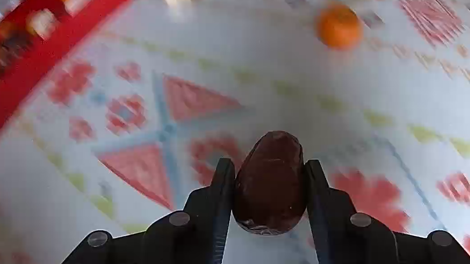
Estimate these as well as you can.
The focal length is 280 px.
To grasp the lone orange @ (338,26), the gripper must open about 3.3 centimeters.
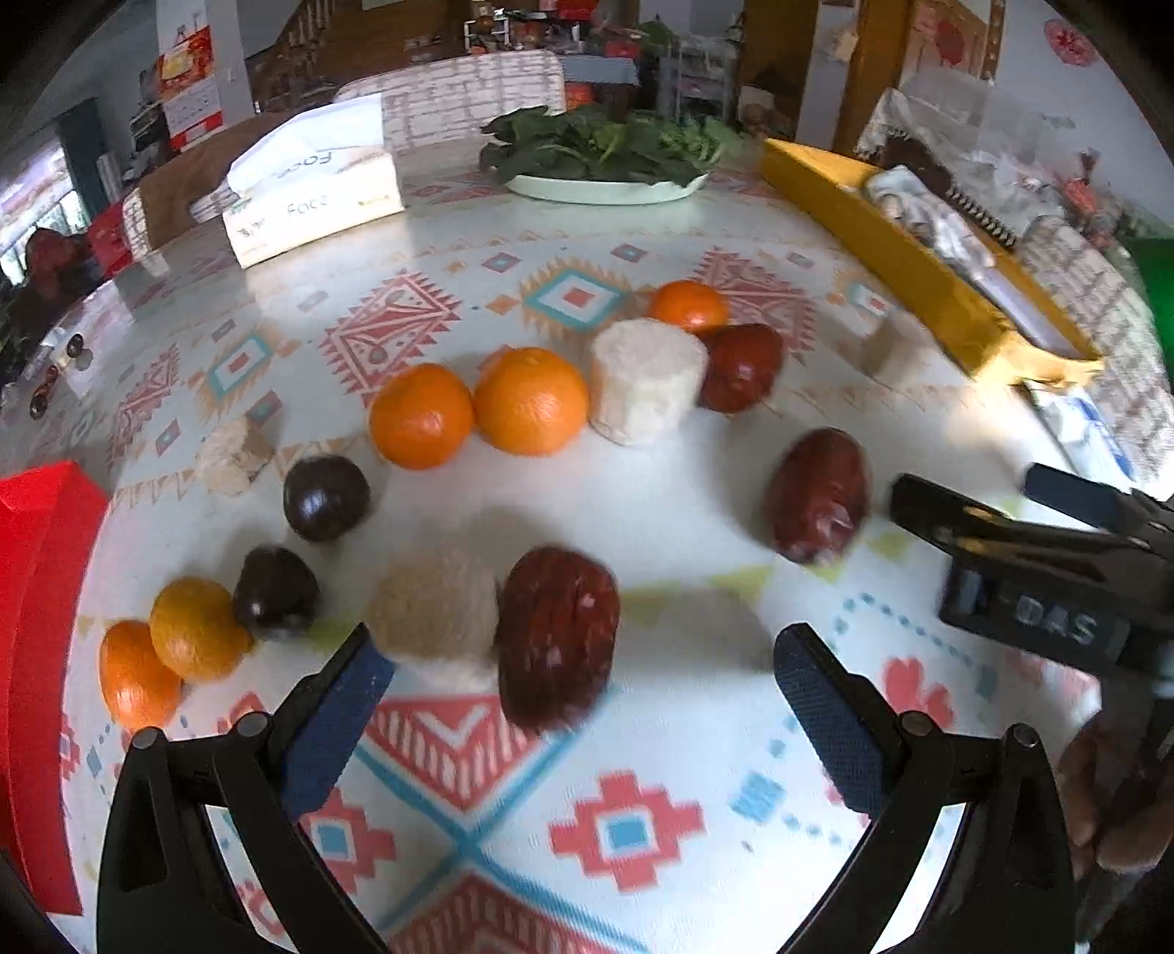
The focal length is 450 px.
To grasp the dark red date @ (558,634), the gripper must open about 2.6 centimeters.
